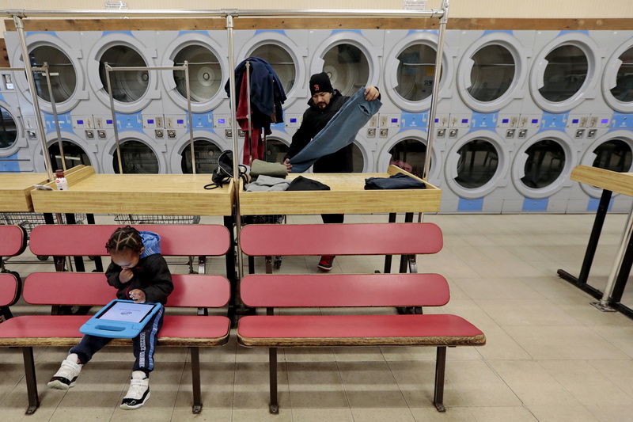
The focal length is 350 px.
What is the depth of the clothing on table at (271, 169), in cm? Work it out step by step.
Endpoints: (249, 168), (287, 169)
Actual size ≈ 24.2 cm
Size in pixels = √((287 - 249)² + (169 - 168)²) = 38 px
Distance = focal length × actual size / size in pixels = 350 × 24.2 / 38 = 222.9 cm
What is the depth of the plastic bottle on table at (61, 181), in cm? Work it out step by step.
Endpoints: (59, 169), (62, 190)
Actual size ≈ 11.8 cm
Size in pixels = √((62 - 59)² + (190 - 169)²) = 21 px
Distance = focal length × actual size / size in pixels = 350 × 11.8 / 21 = 196.7 cm
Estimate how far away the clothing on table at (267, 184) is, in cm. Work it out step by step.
Endpoints: (245, 185), (289, 185)
Actual size ≈ 25.8 cm
Size in pixels = 289 - 245 = 44 px
Distance = focal length × actual size / size in pixels = 350 × 25.8 / 44 = 205.2 cm
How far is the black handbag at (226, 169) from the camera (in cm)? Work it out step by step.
Endpoints: (204, 188), (246, 166)
Actual size ≈ 29.7 cm
Size in pixels = √((246 - 204)² + (188 - 166)²) = 47 px
Distance = focal length × actual size / size in pixels = 350 × 29.7 / 47 = 221.2 cm
